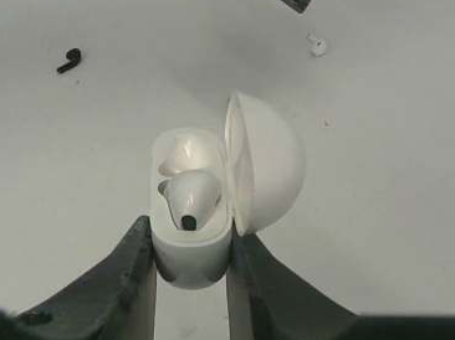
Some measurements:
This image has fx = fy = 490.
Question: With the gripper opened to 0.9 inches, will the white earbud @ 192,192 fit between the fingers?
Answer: yep

